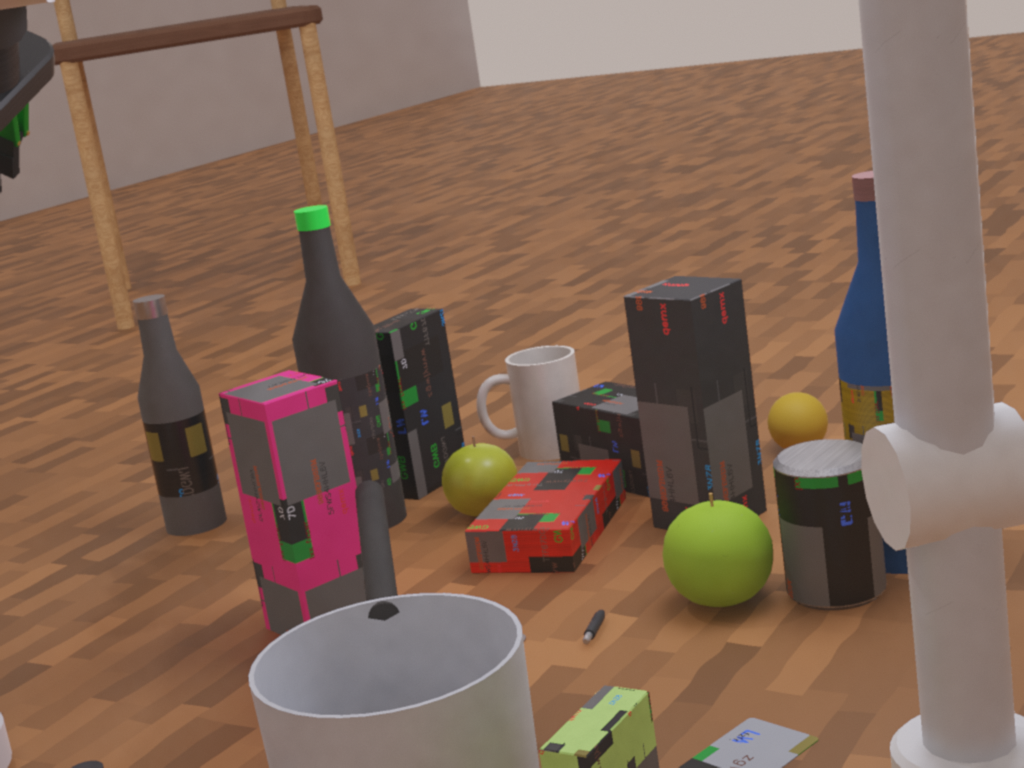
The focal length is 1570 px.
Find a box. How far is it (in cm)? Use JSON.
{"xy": [546, 517], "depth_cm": 131.0}
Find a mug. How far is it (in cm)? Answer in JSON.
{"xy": [533, 398], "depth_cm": 156.5}
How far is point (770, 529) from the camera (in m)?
1.32
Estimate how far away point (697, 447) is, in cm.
129.6
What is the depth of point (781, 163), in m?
3.23
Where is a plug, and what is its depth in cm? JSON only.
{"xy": [593, 626], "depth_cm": 116.2}
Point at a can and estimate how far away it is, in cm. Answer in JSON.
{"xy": [827, 526], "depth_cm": 112.5}
